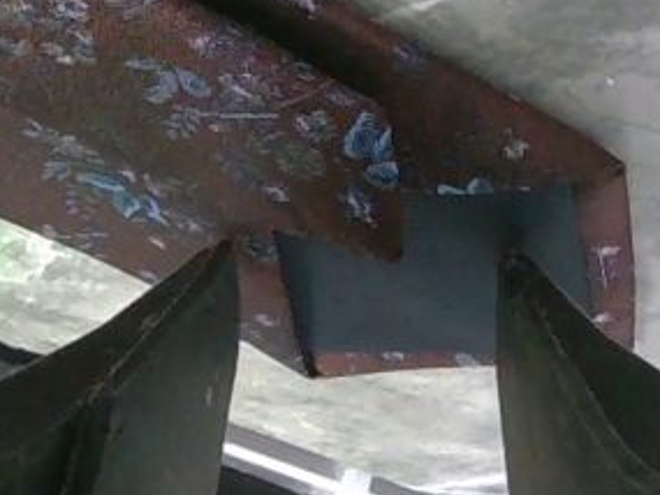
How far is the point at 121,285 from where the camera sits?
192 mm

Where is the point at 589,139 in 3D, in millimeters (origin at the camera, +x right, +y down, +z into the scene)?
(35, -15, 133)

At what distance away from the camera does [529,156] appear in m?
0.132

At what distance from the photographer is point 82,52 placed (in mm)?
137

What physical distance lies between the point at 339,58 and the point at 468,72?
16mm

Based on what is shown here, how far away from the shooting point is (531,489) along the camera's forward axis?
0.100 m

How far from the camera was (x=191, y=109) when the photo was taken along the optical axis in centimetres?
14.3

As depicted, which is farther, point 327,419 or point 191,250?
point 327,419

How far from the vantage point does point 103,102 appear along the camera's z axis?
146 millimetres

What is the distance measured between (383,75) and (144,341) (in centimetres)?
4.5

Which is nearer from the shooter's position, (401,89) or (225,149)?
(401,89)

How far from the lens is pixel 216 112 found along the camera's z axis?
0.142m

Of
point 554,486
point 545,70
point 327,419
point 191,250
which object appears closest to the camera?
point 554,486

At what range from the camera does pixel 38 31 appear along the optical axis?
135mm

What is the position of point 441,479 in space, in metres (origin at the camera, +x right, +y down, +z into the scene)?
(0.027, 0.056, 0.248)

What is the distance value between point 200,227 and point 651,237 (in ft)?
0.238

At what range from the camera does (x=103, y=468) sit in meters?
0.084

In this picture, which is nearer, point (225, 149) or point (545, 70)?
point (545, 70)

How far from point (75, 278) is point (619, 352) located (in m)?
0.119

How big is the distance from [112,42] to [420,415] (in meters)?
0.117

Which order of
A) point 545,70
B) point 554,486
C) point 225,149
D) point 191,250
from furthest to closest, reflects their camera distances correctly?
point 191,250
point 225,149
point 545,70
point 554,486

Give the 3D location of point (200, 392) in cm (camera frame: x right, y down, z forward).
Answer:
(-1.5, 1.6, 12.0)

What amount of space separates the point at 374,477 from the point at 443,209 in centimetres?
12.7
